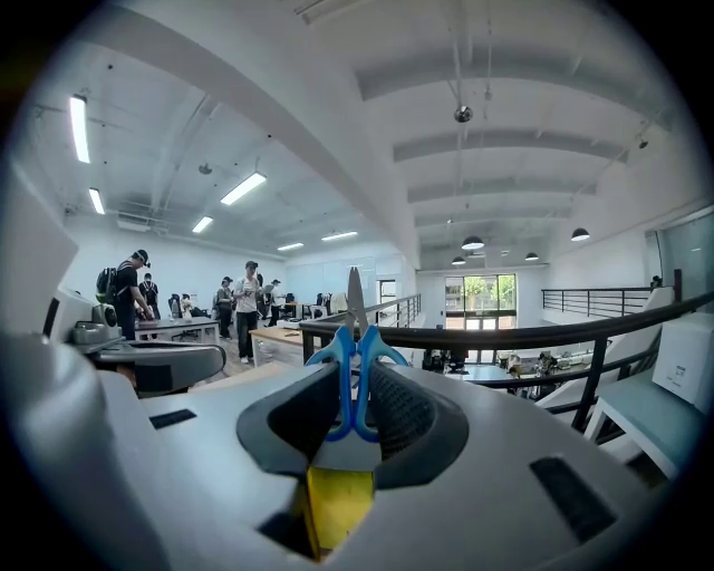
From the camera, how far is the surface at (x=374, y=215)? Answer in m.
2.120m
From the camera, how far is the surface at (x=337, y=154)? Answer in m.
1.120m
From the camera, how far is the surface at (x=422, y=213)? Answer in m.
4.868m
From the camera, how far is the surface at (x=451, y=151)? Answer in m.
2.386m
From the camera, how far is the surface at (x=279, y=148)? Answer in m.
2.406m
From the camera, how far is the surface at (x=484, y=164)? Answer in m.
2.613m
